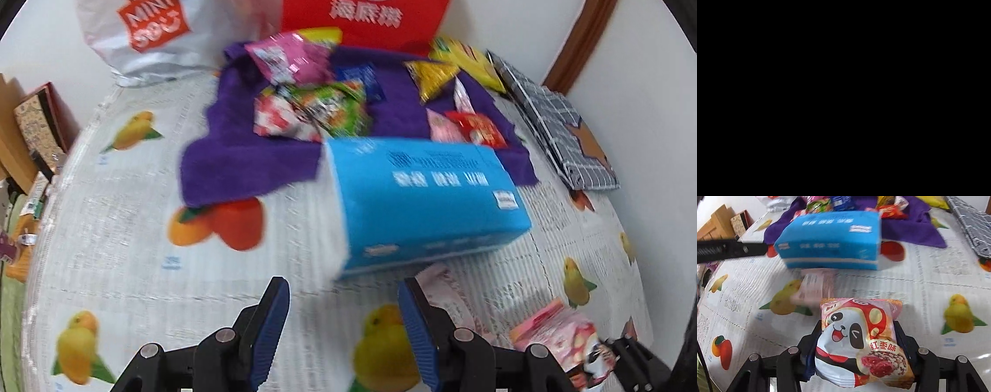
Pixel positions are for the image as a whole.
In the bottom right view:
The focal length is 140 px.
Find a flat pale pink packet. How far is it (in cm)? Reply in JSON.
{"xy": [812, 288], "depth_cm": 17.0}
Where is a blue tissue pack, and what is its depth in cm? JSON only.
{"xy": [832, 240], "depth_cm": 16.4}
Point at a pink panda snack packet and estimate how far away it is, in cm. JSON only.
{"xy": [860, 338], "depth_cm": 7.4}
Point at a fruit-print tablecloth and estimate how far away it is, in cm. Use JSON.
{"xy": [934, 281], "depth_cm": 18.6}
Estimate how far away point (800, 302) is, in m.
0.172
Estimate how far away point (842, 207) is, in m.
0.304
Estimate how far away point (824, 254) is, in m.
0.183
